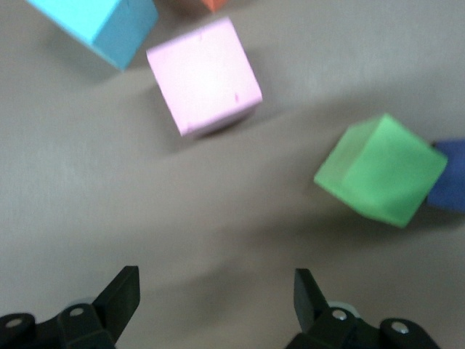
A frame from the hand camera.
Scanning the photo bottom row first and moving up, which gets encountered later, the pink block at [202, 70] or the blue cube at [446, 195]?
the pink block

If the robot's leftward approach in the camera view was meant to end in line with the light blue block at [113, 27], which error did it make, overshot or stopped short?
stopped short

If the camera photo were rotated 180 degrees, which side of the blue cube at [446, 195] would the pink block at [202, 70] appear on: right or left?
right

If the arm is centered on the blue cube at [446, 195] and needs to be centered on the light blue block at [113, 27], does it move left or right in the camera view?
left

